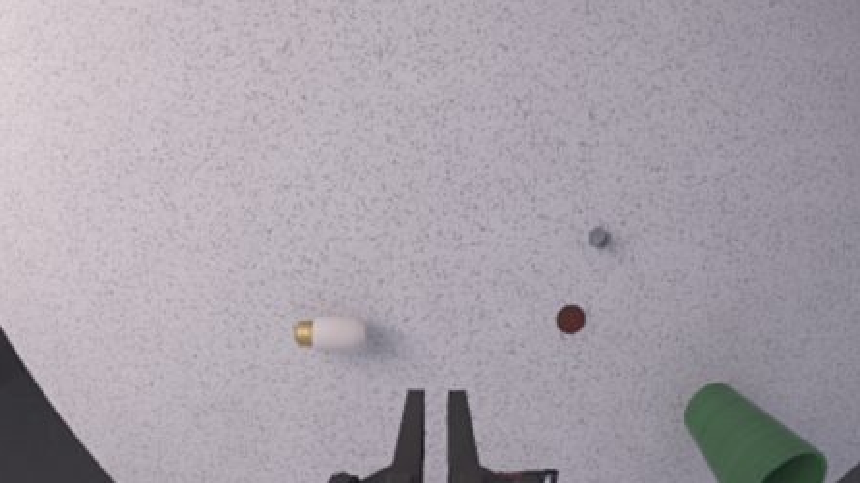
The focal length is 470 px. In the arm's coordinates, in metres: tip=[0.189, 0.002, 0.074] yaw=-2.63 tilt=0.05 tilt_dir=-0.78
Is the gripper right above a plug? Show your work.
Plug: pixel (333, 333)
Going straight down, the gripper lands at: (440, 296)
Gap right in the image: about -0.065 m
Gap up in the image: about -0.018 m
Image right, in the arm's axes = (cos(yaw), sin(yaw)) = (cos(-2.63), sin(-2.63)) = (-0.872, -0.490)
Image up, in the arm's axes = (-sin(yaw), cos(yaw)) = (0.490, -0.872)
Move = gap right * image right + gap up * image up = -0.065 * (-0.872, -0.490) + (-0.018) * (0.490, -0.872) = (0.048, 0.048) m
New position = tip + move = (0.189, 0.002) + (0.048, 0.048) = (0.237, 0.050) m
Length of the move = sqrt(0.048^2 + 0.048^2) = 0.068 m
Lined up (within 0.02 m)? 0.068 >= 0.02, so no
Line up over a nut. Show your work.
Nut: pixel (600, 246)
Going straight down, the gripper lands at: (440, 296)
Gap right in the image: about 0.098 m
Gap up in the image: about 0.036 m
Image right, in the arm's axes = (cos(yaw), sin(yaw)) = (cos(-2.63), sin(-2.63)) = (-0.872, -0.490)
Image up, in the arm's axes = (-sin(yaw), cos(yaw)) = (0.490, -0.872)
Move = gap right * image right + gap up * image up = 0.098 * (-0.872, -0.490) + 0.036 * (0.490, -0.872) = (-0.068, -0.079) m
New position = tip + move = (0.189, 0.002) + (-0.068, -0.079) = (0.121, -0.077) m
Length of the move = sqrt((-0.068)^2 + (-0.079)^2) = 0.104 m
Lined up before the move (within 0.02 m)? 0.104 >= 0.02, so no
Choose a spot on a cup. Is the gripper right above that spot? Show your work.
Cup: pixel (750, 456)
Going straight down, the gripper lands at: (440, 296)
Gap right in the image: about 0.188 m
Gap up in the image: about -0.070 m
Image right, in the arm's axes = (cos(yaw), sin(yaw)) = (cos(-2.63), sin(-2.63)) = (-0.872, -0.490)
Image up, in the arm's axes = (-sin(yaw), cos(yaw)) = (0.490, -0.872)
Move = gap right * image right + gap up * image up = 0.188 * (-0.872, -0.490) + (-0.070) * (0.490, -0.872) = (-0.198, -0.031) m
New position = tip + move = (0.189, 0.002) + (-0.198, -0.031) = (-0.009, -0.029) m
Length of the move = sqrt((-0.198)^2 + (-0.031)^2) = 0.200 m
Lined up (within 0.02 m)? 0.200 >= 0.02, so no
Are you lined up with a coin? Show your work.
Coin: pixel (571, 319)
Going straight down, the gripper lands at: (440, 296)
Gap right in the image: about 0.085 m
Gap up in the image: about -0.014 m
Image right, in the arm's axes = (cos(yaw), sin(yaw)) = (cos(-2.63), sin(-2.63)) = (-0.872, -0.490)
Image up, in the arm's axes = (-sin(yaw), cos(yaw)) = (0.490, -0.872)
Move = gap right * image right + gap up * image up = 0.085 * (-0.872, -0.490) + (-0.014) * (0.490, -0.872) = (-0.081, -0.029) m
New position = tip + move = (0.189, 0.002) + (-0.081, -0.029) = (0.108, -0.027) m
Length of the move = sqrt((-0.081)^2 + (-0.029)^2) = 0.086 m
Lined up (within 0.02 m)? 0.086 >= 0.02, so no
